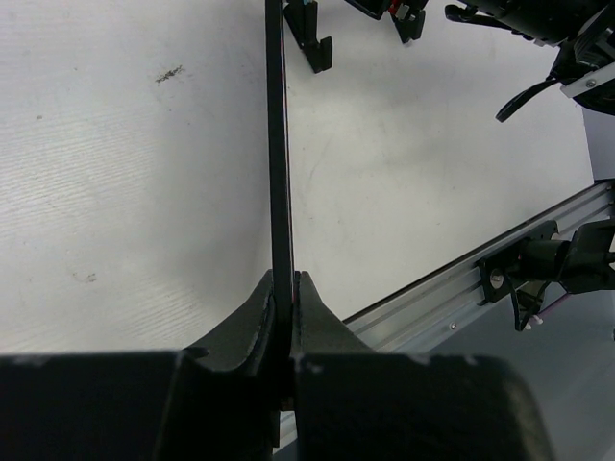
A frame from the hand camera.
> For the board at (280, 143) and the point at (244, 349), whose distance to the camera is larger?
board at (280, 143)
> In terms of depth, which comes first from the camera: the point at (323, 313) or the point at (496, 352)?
point at (323, 313)
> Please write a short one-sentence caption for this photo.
A black gripper reaches over a worn, pale work surface with other black robotic equipment nearby.
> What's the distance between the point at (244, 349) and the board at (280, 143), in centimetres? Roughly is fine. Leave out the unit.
8
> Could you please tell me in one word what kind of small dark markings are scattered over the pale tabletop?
Scuffs
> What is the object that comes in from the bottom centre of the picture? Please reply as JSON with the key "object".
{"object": "black gripper"}
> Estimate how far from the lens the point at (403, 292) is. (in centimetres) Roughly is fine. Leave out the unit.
47
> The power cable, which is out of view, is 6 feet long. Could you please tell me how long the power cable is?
The power cable is 6 feet long.
